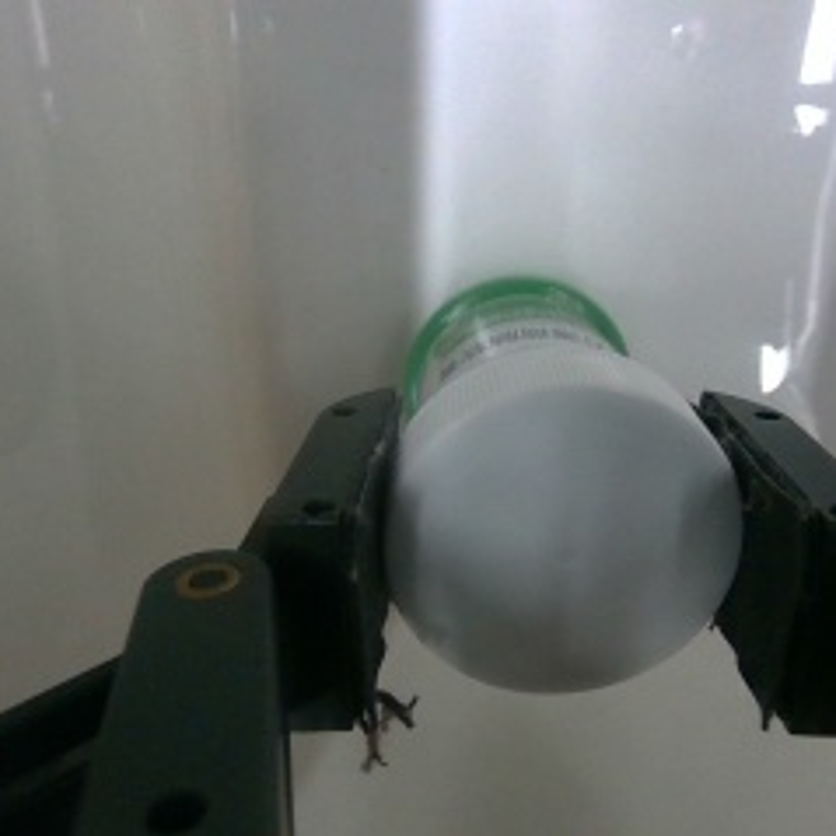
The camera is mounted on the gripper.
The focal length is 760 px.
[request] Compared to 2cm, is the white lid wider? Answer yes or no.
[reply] yes
